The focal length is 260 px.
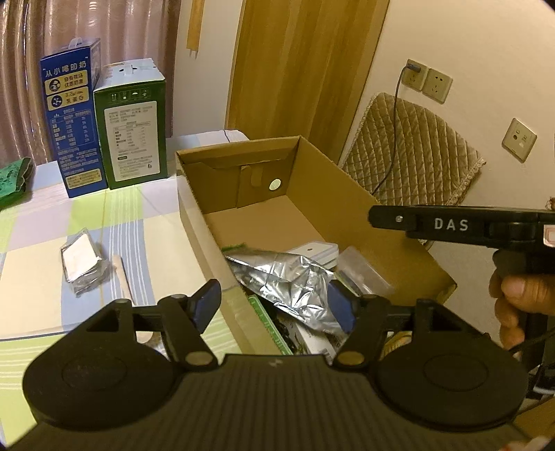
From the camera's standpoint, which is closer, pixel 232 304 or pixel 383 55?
pixel 232 304

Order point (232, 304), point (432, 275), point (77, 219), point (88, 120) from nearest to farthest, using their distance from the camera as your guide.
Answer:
point (232, 304)
point (432, 275)
point (88, 120)
point (77, 219)

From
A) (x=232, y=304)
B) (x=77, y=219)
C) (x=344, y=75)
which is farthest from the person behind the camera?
(x=344, y=75)

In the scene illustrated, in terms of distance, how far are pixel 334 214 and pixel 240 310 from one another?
24.1cm

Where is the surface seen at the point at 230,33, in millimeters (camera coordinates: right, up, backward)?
(-119, 487, -531)

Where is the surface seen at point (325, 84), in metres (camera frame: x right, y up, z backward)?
(0.155, 0.434, -0.726)

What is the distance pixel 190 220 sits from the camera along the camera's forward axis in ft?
1.029

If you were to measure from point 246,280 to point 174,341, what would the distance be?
0.205 metres

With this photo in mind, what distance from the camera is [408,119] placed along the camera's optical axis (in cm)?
65.7

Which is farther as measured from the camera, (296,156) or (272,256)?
(296,156)

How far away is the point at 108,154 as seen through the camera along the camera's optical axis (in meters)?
0.379

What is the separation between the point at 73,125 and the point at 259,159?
1.084 ft

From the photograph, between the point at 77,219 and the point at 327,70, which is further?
the point at 327,70

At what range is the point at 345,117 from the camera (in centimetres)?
87.7

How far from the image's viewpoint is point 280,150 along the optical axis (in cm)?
41.0

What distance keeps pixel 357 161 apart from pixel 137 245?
2.401ft

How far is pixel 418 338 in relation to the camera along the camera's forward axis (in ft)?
0.207

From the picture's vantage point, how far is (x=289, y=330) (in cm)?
27.6

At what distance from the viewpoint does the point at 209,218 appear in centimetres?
42.2

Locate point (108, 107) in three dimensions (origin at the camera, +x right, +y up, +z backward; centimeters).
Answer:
(-27.1, 18.5, -32.4)

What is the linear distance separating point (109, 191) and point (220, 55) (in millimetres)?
475

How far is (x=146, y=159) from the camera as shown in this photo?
429mm

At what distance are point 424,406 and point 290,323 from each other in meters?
0.250
